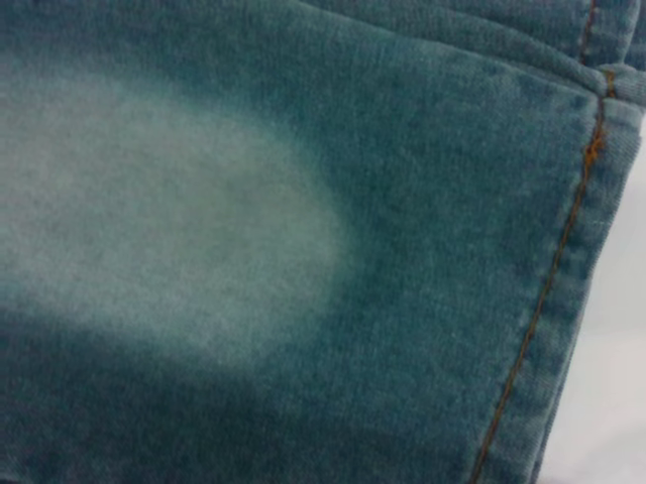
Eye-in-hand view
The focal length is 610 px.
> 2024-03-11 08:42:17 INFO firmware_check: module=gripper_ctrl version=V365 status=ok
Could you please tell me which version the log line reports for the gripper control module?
The log line reports version V365.
> Could you estimate how far the surface at column 216, row 345 is from the camera?
Approximately 20.2 cm.
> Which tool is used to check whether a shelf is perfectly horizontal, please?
A spirit level
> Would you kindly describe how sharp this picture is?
Slightly blurry and soft
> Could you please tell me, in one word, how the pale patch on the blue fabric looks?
Faded
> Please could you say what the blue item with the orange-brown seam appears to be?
A denim garment
